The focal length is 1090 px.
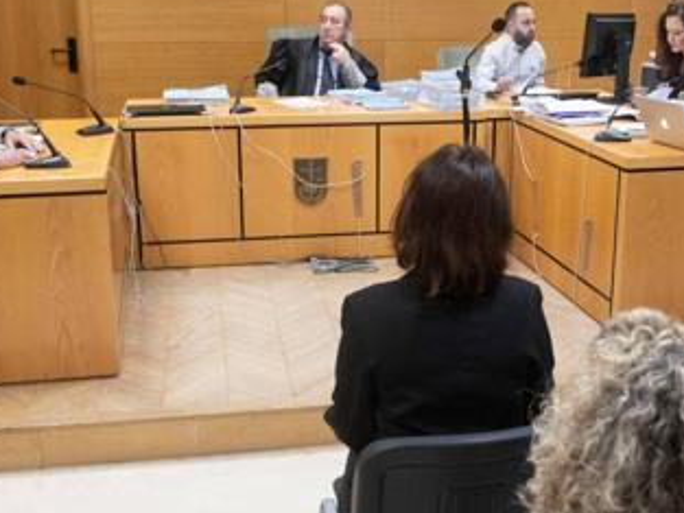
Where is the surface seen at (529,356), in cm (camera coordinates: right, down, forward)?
(36, 19, 209)

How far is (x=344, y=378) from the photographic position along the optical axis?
2.15 m

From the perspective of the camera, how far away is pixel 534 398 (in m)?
2.15

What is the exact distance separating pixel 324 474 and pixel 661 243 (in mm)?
1567

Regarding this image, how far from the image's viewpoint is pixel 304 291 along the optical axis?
4725mm

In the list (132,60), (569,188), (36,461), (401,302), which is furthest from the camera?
(132,60)

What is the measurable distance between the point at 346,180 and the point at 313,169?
0.53ft

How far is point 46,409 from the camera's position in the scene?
3.56 m

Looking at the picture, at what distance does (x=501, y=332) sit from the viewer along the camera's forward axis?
2.07 meters

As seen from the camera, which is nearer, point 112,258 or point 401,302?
point 401,302

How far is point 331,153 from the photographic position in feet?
16.5

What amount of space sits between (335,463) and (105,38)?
159 inches

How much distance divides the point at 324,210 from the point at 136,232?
0.85 meters

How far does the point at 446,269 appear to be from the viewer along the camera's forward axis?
2028mm

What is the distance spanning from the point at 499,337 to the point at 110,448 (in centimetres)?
182

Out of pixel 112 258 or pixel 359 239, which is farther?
pixel 359 239

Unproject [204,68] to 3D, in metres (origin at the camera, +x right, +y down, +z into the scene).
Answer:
(-0.85, -1.16, 6.88)

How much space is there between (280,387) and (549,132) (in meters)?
1.81

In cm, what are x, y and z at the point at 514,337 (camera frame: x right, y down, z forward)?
(33, 16, 208)

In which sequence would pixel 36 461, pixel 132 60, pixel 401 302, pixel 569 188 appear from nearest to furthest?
1. pixel 401 302
2. pixel 36 461
3. pixel 569 188
4. pixel 132 60

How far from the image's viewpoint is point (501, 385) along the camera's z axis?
6.84ft

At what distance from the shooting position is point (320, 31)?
605 centimetres
